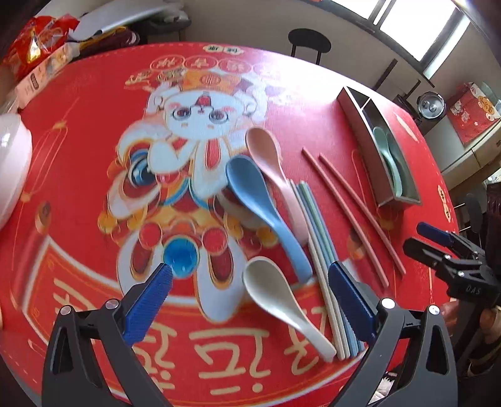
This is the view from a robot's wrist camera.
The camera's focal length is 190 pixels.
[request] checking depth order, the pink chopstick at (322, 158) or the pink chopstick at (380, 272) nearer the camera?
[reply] pink chopstick at (380, 272)
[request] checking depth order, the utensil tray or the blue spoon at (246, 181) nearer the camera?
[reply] blue spoon
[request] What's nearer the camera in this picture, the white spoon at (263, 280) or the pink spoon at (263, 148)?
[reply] white spoon
